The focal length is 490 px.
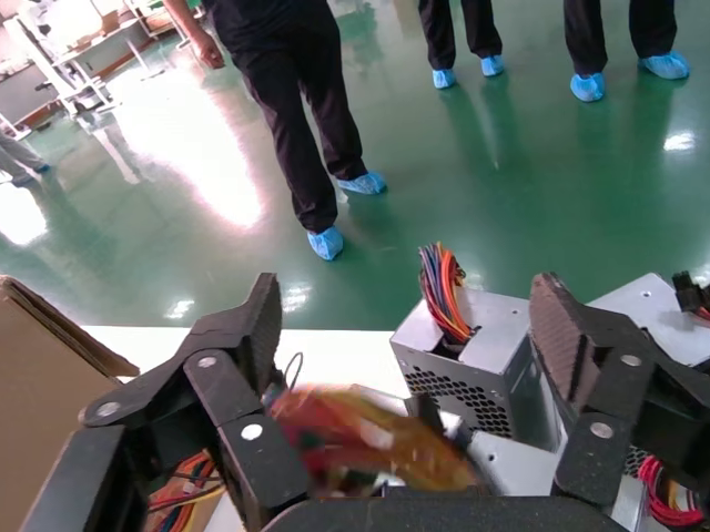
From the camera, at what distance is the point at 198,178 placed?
3065 millimetres

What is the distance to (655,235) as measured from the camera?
4.387 feet

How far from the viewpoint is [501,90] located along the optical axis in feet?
7.724

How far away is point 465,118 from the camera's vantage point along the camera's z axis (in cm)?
227.7

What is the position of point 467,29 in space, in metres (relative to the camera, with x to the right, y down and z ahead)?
(0.564, -1.184, 2.398)

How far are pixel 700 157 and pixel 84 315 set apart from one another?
2.560 metres

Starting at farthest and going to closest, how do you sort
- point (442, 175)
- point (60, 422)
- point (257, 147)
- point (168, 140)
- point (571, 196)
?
point (168, 140)
point (257, 147)
point (442, 175)
point (571, 196)
point (60, 422)

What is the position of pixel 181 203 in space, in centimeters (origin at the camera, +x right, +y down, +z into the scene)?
(-101.0, -36.5, 286.3)

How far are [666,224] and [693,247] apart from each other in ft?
0.396

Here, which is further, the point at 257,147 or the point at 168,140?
the point at 168,140

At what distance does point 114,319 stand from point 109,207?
1.440 metres

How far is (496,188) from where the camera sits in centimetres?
178.4

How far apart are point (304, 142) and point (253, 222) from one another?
728 millimetres

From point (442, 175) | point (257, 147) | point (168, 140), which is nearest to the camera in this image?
point (442, 175)

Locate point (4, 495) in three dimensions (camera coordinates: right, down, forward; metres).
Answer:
(-0.214, 0.141, 0.300)

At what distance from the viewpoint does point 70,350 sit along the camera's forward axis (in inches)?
13.77

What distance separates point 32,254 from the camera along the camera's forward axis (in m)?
3.162

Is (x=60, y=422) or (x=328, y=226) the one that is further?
(x=328, y=226)

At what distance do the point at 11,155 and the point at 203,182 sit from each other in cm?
280.0

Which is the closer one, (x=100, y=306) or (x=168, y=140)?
(x=100, y=306)

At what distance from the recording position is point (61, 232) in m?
3.284

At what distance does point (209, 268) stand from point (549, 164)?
4.863 ft

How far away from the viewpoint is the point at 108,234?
2945 mm
